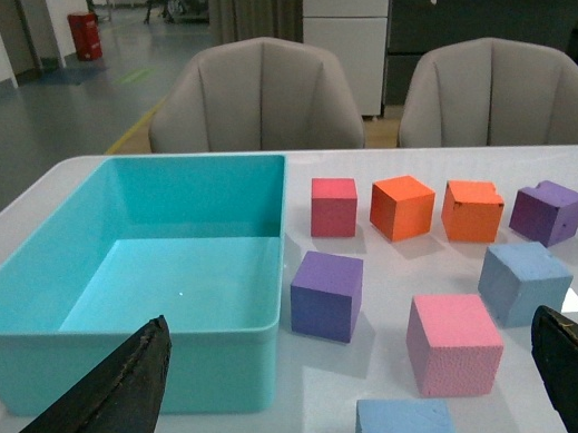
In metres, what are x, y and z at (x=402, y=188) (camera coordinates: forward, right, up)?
(0.572, 0.147, 0.036)

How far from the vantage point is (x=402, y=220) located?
0.564 metres

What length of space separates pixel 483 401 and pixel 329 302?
153 mm

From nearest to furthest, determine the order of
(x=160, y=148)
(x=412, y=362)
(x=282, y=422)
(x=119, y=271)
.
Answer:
(x=282, y=422) → (x=412, y=362) → (x=119, y=271) → (x=160, y=148)

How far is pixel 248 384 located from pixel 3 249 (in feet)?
1.430

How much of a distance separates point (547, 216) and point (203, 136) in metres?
0.758

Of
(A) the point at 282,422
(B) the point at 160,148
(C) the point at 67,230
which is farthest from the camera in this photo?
(B) the point at 160,148

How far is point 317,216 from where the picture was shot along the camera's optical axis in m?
0.577

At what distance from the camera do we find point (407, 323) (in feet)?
1.477

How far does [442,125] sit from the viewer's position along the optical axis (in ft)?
3.387

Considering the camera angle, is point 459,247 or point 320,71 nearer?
point 459,247

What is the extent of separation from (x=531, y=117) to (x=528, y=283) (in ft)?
2.443

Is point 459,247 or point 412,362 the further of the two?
point 459,247

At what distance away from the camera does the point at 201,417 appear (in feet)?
1.190

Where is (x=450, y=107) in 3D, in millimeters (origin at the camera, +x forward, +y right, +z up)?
(1023, 375, 253)

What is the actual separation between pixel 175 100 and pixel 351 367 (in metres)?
0.791

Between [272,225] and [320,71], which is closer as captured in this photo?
[272,225]

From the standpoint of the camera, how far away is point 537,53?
1.005 m

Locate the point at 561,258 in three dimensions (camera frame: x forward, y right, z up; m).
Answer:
(0.539, 0.338, -0.052)

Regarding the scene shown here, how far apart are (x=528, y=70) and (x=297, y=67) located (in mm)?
528

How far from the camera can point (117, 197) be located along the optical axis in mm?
598

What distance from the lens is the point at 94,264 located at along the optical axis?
53.1cm

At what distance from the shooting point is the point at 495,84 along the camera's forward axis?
3.349 feet
